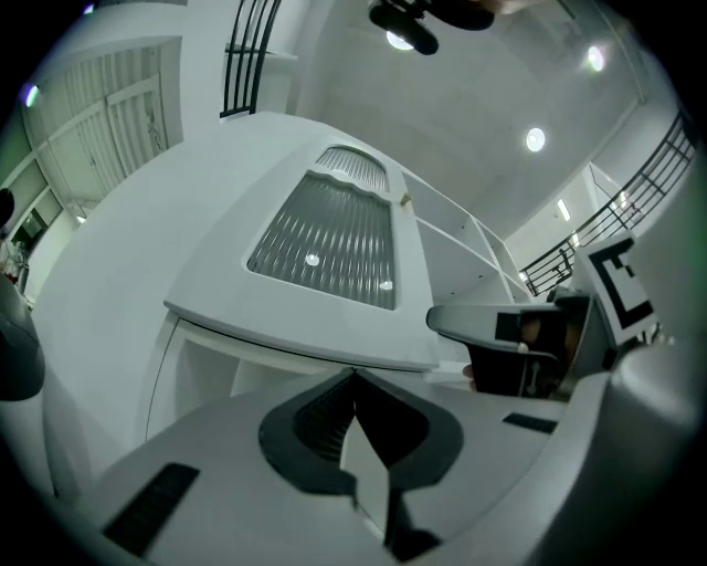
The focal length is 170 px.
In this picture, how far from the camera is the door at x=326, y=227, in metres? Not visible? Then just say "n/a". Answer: 0.223 m
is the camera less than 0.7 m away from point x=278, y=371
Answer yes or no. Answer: yes
